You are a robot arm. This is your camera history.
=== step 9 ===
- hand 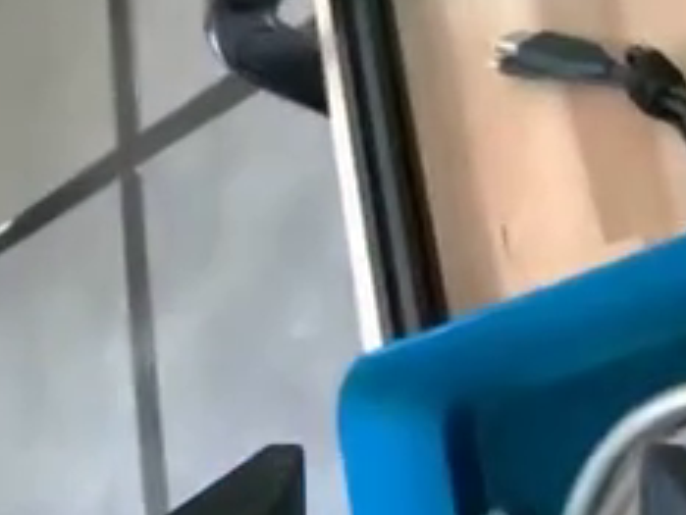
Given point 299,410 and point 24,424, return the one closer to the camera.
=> point 299,410
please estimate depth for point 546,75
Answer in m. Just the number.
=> 0.35
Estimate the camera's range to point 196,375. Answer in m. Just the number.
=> 1.79
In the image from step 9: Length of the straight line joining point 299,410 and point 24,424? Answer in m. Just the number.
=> 0.88
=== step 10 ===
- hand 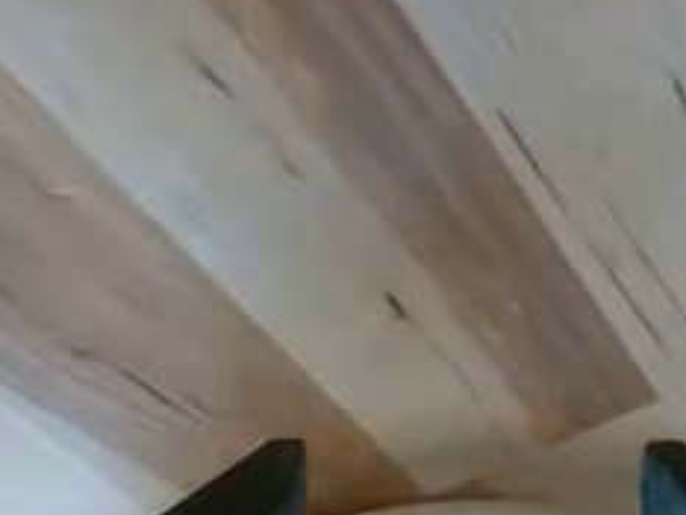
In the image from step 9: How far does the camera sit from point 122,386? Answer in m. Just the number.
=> 1.94
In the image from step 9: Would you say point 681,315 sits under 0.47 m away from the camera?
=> yes
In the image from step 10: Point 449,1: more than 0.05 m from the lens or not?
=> yes
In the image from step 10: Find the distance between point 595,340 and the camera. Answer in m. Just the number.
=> 0.15
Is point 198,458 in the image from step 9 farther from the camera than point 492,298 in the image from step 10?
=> yes
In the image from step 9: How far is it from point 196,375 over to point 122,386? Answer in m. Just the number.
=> 0.24
